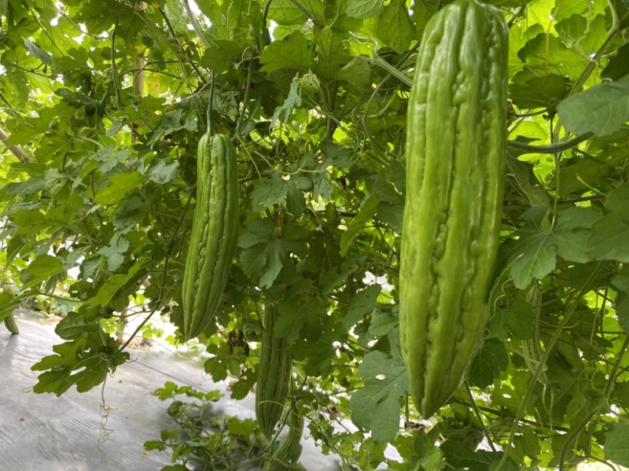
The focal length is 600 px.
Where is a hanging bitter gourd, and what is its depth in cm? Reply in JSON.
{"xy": [211, 232], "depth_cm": 68.2}
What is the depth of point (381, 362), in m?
0.62
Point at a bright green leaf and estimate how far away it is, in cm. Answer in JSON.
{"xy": [379, 395], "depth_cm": 61.0}
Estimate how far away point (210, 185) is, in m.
0.69
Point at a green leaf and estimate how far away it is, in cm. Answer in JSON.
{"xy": [79, 364], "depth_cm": 85.8}
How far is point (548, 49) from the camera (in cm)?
61.4
